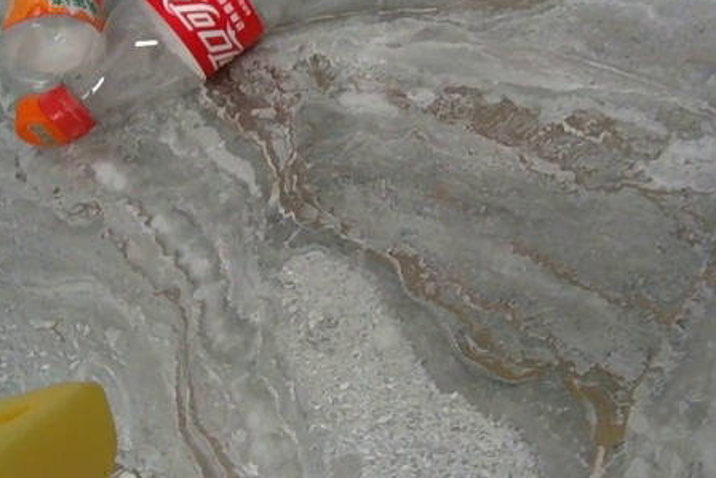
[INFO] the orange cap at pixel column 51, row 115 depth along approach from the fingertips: 0.251 m.
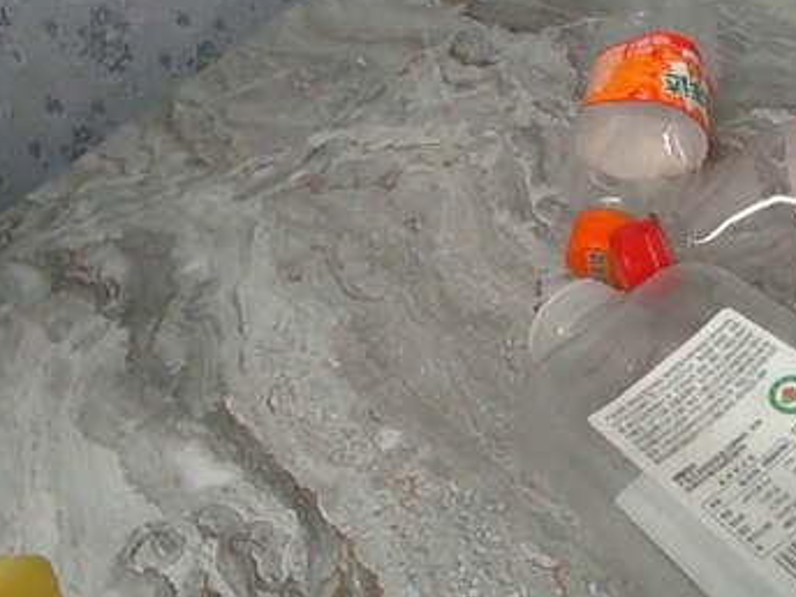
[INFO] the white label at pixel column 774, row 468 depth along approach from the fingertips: 0.126 m.
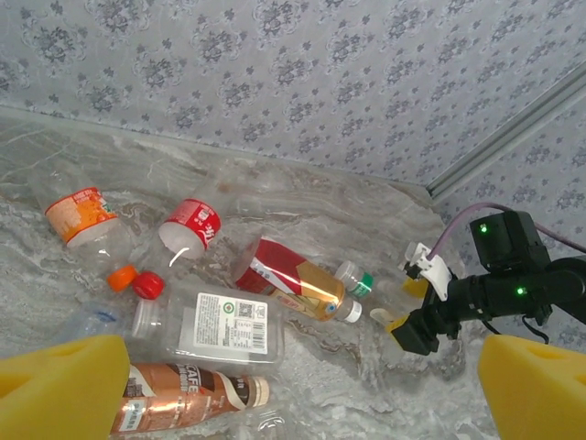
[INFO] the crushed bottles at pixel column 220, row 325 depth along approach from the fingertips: 0.233 m.
